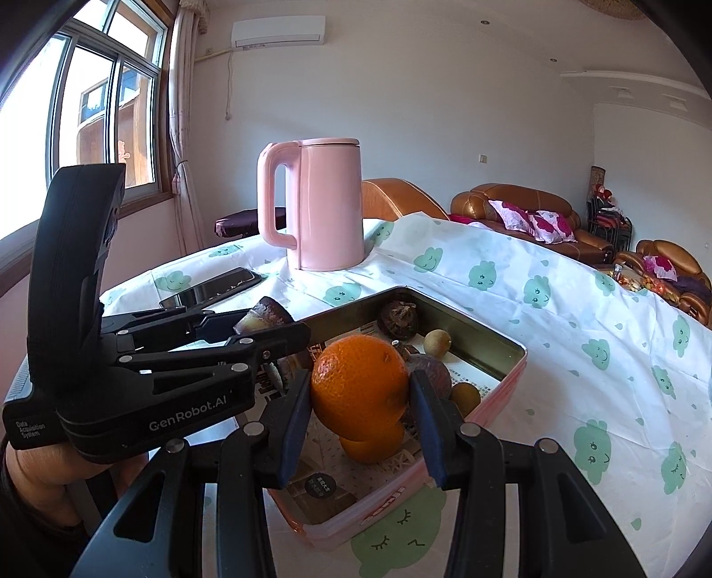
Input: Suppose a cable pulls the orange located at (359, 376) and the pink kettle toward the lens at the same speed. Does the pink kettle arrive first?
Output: no
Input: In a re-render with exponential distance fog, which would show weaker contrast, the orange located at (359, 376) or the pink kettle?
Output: the pink kettle
